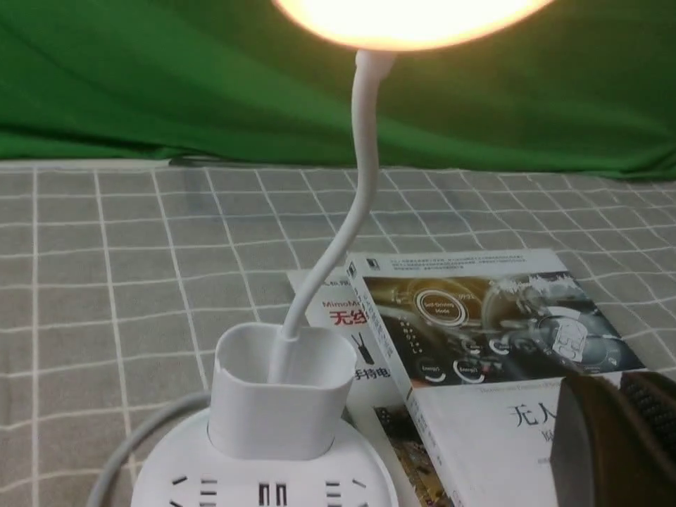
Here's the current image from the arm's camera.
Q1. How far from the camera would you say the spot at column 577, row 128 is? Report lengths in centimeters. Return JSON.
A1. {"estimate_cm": 73.5}

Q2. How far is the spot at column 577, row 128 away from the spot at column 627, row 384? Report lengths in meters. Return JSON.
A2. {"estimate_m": 0.690}

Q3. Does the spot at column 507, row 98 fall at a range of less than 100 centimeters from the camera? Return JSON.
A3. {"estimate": true}

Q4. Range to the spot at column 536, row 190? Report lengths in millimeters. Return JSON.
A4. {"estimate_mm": 707}

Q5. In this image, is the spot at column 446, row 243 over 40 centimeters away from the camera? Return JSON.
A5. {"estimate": true}

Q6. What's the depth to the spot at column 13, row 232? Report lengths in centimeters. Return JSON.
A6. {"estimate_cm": 48.7}

